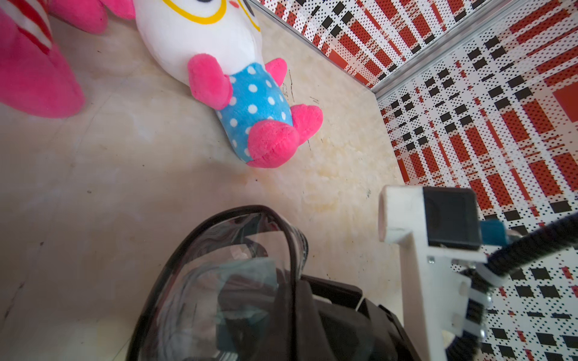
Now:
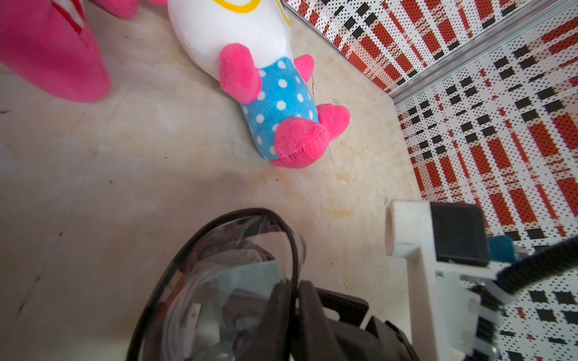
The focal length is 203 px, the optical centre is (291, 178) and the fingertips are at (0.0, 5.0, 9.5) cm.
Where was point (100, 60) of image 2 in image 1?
[70, 77]
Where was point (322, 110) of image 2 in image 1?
[295, 111]
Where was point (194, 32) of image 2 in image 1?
[162, 45]
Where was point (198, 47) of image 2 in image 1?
[168, 58]
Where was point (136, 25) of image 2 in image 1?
[108, 39]
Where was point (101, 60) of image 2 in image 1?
[72, 76]
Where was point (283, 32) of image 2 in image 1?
[251, 39]
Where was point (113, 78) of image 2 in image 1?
[87, 93]
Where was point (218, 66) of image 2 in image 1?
[187, 76]
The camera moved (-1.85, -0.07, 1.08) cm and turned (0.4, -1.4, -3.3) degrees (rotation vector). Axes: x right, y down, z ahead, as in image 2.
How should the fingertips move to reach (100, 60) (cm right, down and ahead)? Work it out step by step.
Same point in image 1: (70, 77)
Lens distortion: small
With the camera's turn undone = (70, 77) rotated by (-0.4, 1.4, 3.3) degrees = (87, 69)
Parallax in x = 87 − 100 = -13 px
Pixels from centre = 87 − 291 = -204 px
Depth = (focal length × move right − pixels from centre × move ahead) / parallax = (203 × (-1.85) − (-204) × 1.08) / (-13) = (-375.55 − (-220.32)) / (-13) = -155.23 / (-13) = 11.9 cm
Right of the camera ≈ -11.2 cm
Down from the camera ≈ -6.4 cm
From the fingertips = (right, down, depth) − fingertips = (-11.2, -6.4, 11.9) − (0.0, 5.0, 9.5) = (-11.2, -11.4, 2.4) cm
Between the fingers? no
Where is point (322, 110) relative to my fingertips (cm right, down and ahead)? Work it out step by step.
Same point in image 1: (295, 111)
Lens distortion: small
With the camera's turn undone = (295, 111) rotated by (-0.4, 1.4, 3.3) degrees = (304, 113)
Parallax in x = 304 − 322 = -18 px
Pixels from centre = 304 − 291 = 13 px
Depth = (focal length × move right − pixels from centre × move ahead) / parallax = (203 × (-1.85) − 13 × 1.08) / (-18) = (-375.55 − 14.04) / (-18) = -389.59 / (-18) = 21.6 cm
Right of the camera ≈ 3.3 cm
Down from the camera ≈ -6.8 cm
From the fingertips = (right, down, depth) − fingertips = (3.3, -6.8, 21.6) − (0.0, 5.0, 9.5) = (3.3, -11.8, 12.1) cm
Between the fingers? no
